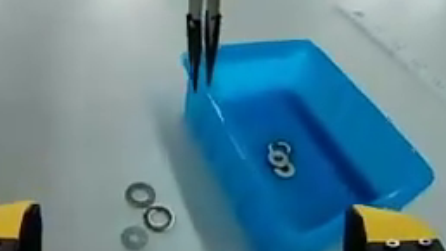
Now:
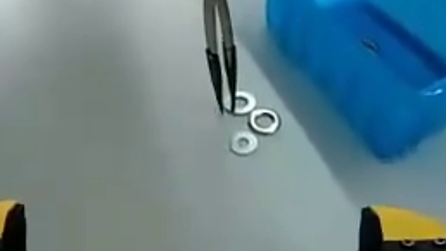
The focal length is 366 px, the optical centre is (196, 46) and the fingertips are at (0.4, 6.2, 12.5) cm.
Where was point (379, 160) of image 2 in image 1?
out of view
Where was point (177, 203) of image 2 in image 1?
out of view
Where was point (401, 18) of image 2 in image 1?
[324, 118]
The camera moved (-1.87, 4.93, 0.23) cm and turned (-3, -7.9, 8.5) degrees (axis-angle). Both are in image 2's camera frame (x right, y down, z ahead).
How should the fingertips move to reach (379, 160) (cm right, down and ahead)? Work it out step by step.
In image 1: out of view, so can't triangulate
Depth by eye ≈ 17.8 cm
Right of the camera ≈ 10.2 cm
Down from the camera ≈ 6.3 cm
Offset = (right, down, depth) − fingertips = (10.2, 6.3, 17.8) − (0.4, 6.2, 12.5) = (9.8, 0.1, 5.3) cm
Between the fingers? no
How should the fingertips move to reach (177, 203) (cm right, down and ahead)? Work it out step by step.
In image 1: out of view, so can't triangulate
Depth by eye ≈ 16.9 cm
Right of the camera ≈ -0.9 cm
Down from the camera ≈ 7.8 cm
Offset = (right, down, depth) − fingertips = (-0.9, 7.8, 16.9) − (0.4, 6.2, 12.5) = (-1.3, 1.6, 4.4) cm
Between the fingers? no
